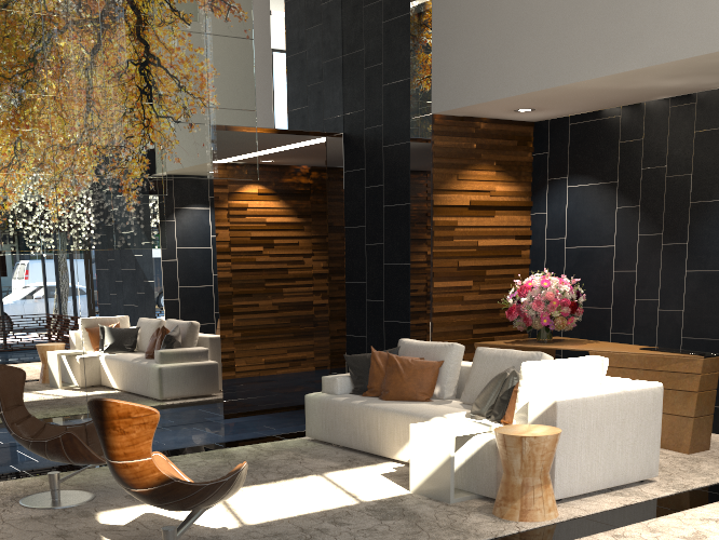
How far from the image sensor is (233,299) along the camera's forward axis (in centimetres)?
1257

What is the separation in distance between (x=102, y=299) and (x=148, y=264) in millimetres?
565

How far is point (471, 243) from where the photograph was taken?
923 centimetres

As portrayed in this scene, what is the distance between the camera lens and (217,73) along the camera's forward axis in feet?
26.7

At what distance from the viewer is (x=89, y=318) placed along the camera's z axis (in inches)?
329

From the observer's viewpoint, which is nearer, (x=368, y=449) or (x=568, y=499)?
(x=568, y=499)

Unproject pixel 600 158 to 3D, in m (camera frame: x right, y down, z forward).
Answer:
(2.19, -0.97, 9.05)

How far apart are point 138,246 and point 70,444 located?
240 cm

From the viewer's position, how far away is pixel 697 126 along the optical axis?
826 cm

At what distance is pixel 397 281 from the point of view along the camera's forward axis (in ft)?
30.7

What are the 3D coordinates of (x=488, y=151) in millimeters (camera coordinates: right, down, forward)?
(1213, -1077, 9369)

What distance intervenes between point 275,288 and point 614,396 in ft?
24.7

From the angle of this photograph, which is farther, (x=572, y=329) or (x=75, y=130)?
(x=572, y=329)

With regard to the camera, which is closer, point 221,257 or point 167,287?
point 167,287

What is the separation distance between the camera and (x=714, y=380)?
734 cm

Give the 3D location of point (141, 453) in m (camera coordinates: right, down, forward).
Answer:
(-1.03, 0.85, 4.28)

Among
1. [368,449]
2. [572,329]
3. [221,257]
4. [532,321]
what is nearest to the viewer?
[368,449]

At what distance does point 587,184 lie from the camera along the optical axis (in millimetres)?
9160

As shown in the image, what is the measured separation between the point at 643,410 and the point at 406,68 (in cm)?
436

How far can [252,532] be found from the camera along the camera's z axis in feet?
16.8

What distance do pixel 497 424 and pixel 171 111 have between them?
3744 millimetres

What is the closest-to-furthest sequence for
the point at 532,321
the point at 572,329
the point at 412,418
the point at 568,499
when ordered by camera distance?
the point at 568,499 < the point at 412,418 < the point at 532,321 < the point at 572,329

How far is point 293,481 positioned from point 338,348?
12.6 feet
